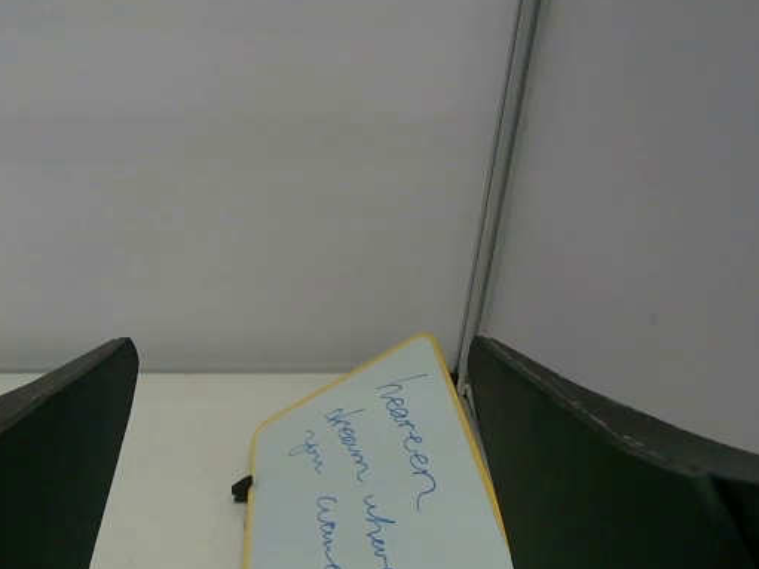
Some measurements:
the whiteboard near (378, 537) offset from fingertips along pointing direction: 3.1 in
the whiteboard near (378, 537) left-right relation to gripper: Right
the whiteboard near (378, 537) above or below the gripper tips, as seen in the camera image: Below
